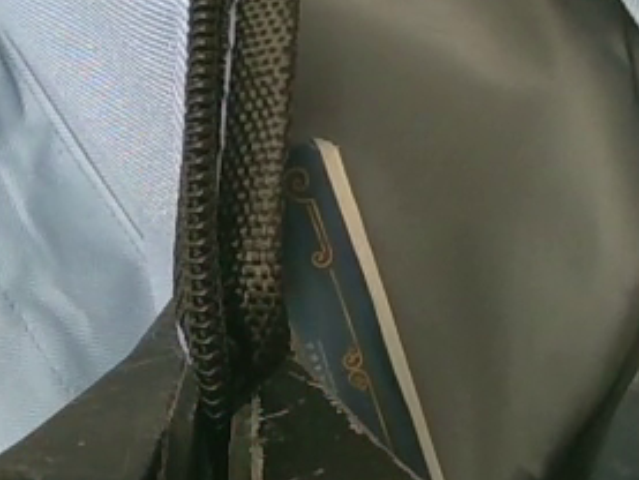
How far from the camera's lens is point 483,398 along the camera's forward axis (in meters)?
0.285

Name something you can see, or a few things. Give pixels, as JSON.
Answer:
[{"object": "dark blue book", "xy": [342, 335]}]

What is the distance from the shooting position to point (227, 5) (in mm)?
115

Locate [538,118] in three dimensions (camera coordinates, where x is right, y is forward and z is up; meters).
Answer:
(0.069, 0.284, 0.038)

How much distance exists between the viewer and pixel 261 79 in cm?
11.1

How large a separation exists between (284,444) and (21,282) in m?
0.171

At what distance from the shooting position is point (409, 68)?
28.9 cm

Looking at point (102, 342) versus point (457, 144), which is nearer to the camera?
point (102, 342)

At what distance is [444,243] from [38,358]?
128 mm

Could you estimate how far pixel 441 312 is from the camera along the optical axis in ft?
0.942

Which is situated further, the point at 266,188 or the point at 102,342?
the point at 102,342

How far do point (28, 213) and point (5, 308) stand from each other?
2.6cm

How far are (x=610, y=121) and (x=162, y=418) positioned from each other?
226 millimetres

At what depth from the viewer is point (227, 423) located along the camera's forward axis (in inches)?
3.70

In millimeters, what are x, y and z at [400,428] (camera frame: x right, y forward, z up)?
(24, 278, -56)

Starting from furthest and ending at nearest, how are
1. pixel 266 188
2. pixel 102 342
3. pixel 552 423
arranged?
1. pixel 552 423
2. pixel 102 342
3. pixel 266 188

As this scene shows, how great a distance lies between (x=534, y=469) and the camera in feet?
0.925

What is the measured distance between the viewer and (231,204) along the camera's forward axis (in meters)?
0.109
